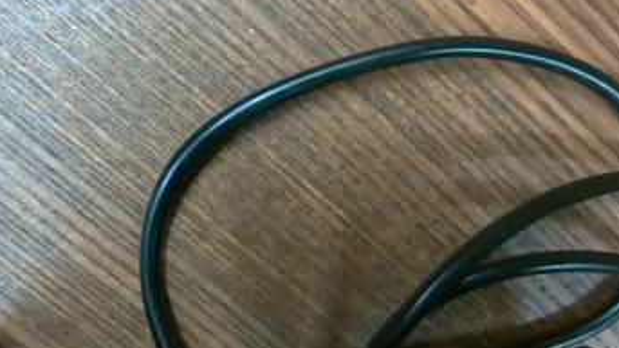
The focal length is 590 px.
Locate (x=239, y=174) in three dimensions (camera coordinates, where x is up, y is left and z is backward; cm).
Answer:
(0.0, 1.2, -9.9)

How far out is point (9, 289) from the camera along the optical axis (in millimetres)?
96

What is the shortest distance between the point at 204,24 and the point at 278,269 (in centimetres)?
4.3

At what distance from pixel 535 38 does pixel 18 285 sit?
9.8 cm

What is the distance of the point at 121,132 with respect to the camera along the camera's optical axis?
0.10 meters

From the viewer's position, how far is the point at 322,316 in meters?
0.10

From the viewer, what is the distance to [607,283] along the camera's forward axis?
0.11 m

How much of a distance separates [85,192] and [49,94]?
1.7cm

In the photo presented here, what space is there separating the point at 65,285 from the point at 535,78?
8.8 cm

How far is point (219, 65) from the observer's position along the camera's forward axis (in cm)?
9.6

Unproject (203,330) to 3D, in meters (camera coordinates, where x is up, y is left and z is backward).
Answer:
(-0.027, 0.019, -0.101)

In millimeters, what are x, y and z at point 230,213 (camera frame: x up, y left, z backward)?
(-7, 14, -99)

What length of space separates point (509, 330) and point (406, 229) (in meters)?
0.03

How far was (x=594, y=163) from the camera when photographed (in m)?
0.11

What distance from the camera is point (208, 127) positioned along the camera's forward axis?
94mm

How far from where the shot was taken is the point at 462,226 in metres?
0.10

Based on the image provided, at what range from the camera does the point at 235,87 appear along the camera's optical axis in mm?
97

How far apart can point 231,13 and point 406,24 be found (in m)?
0.03
